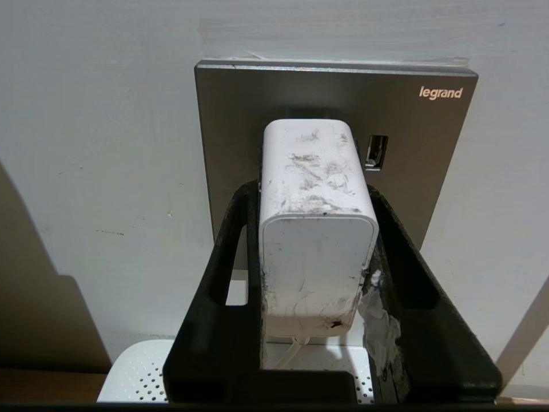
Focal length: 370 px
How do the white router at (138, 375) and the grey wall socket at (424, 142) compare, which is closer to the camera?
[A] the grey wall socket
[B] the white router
A
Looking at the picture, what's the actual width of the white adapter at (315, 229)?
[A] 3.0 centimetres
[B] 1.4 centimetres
A
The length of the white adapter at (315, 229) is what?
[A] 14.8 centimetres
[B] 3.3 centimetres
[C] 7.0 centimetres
C
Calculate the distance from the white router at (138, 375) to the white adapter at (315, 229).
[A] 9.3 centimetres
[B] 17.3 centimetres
B
